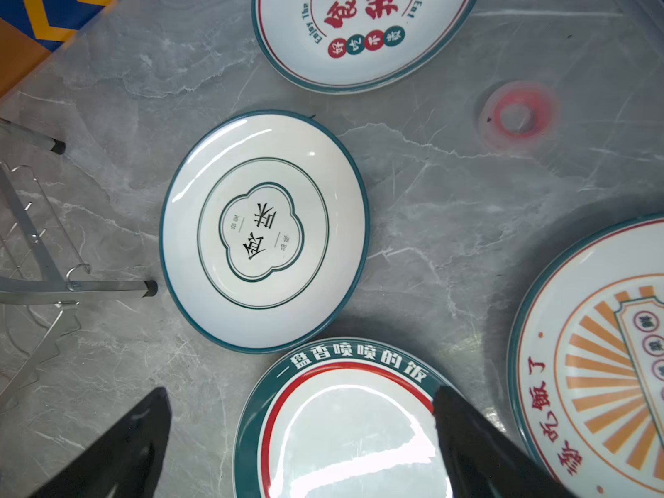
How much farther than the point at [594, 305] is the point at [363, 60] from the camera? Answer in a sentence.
Taking the point at [594, 305] as the reference, the point at [363, 60] is farther away by 44 millimetres.
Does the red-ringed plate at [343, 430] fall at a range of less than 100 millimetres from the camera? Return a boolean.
false
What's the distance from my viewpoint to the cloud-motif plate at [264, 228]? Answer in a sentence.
The cloud-motif plate at [264, 228] lies at roughly 257 millimetres from the camera.
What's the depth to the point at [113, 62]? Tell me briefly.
The point at [113, 62] sits 315 millimetres from the camera.
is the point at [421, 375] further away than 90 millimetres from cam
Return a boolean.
true
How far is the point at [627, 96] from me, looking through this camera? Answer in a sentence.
The estimated depth of the point at [627, 96] from the camera is 219 millimetres.
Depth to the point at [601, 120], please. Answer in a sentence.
From where the picture was taken, the point at [601, 120] is about 221 millimetres away.
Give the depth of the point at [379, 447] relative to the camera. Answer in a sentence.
Relative to the camera, the point at [379, 447] sits at a depth of 231 millimetres.
